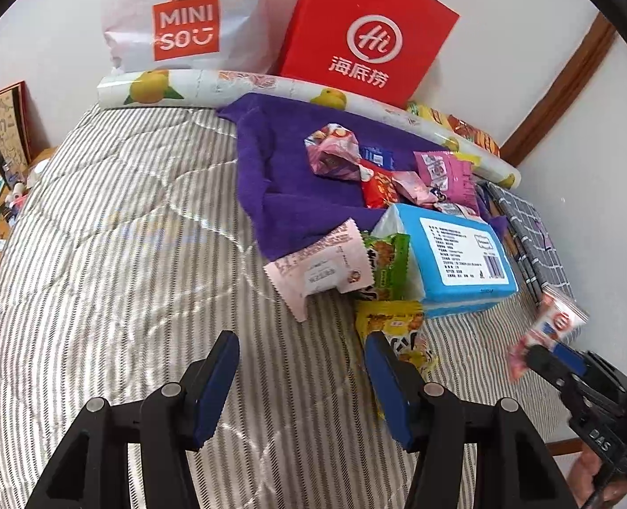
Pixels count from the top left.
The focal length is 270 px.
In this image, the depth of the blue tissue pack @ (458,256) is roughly 21 centimetres.
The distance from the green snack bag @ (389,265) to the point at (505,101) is 70 centimetres.
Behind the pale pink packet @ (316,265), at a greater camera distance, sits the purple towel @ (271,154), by 9 centimetres.
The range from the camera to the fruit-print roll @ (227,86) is 29 centimetres.
